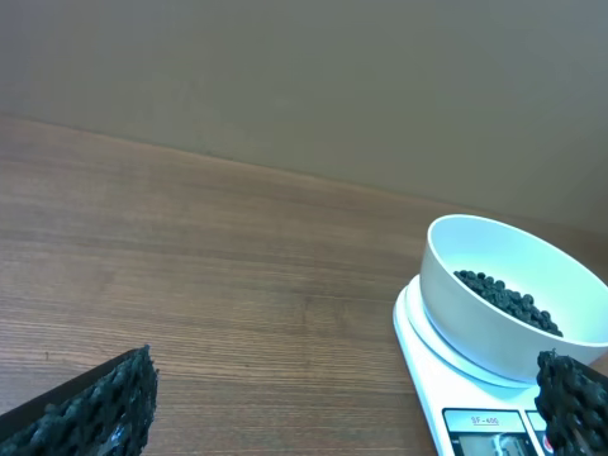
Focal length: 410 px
Side of the scale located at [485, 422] with respect to the end effector: left or right?
right

If I want the jaws centered on the scale vertically in the wrist view, how far up or down do I go?
down 7.1 inches

How much left-right adjustment before the fingers are lined up with the bowl located at [476, 245]?
right 4.6 inches

